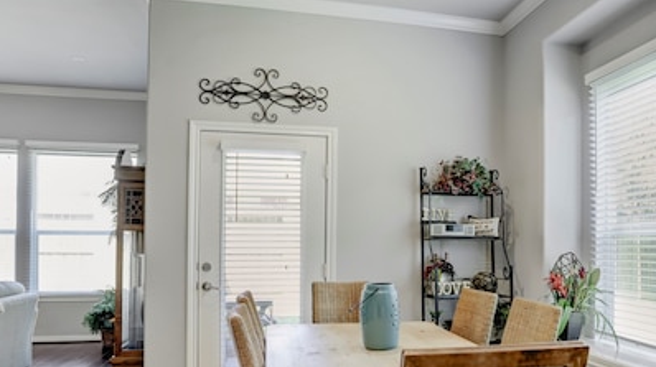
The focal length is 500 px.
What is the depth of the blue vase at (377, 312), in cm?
210.4
